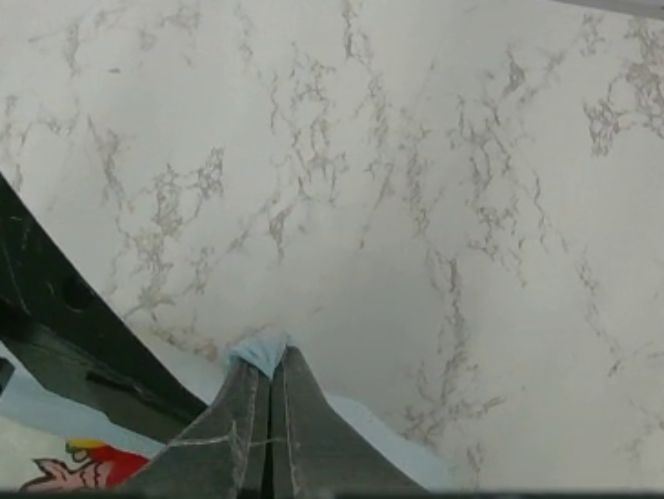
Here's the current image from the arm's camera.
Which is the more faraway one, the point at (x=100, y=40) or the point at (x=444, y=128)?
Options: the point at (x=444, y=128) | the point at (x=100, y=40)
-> the point at (x=100, y=40)
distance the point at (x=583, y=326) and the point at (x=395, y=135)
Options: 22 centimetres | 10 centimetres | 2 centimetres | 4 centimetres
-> 22 centimetres
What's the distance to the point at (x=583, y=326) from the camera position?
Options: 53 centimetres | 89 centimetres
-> 53 centimetres
